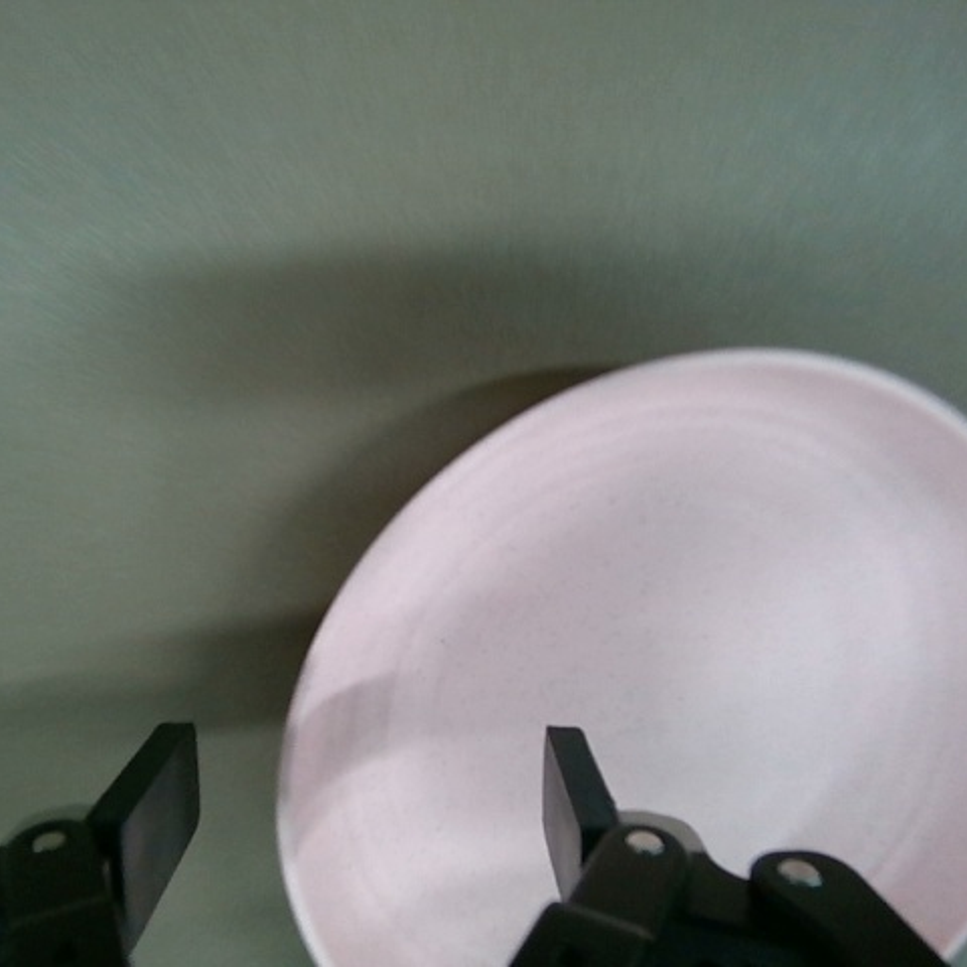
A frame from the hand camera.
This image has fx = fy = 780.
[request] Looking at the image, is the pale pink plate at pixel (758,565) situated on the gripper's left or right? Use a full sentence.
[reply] The lateral correction needed for the pale pink plate is to the right.
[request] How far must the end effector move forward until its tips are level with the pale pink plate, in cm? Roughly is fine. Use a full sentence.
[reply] Looking down the gripper's axis, the fingertips are behind the pale pink plate by 4 cm.
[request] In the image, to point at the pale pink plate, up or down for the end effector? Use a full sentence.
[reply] In the wrist camera frame, the gripper points at the pale pink plate by going up.
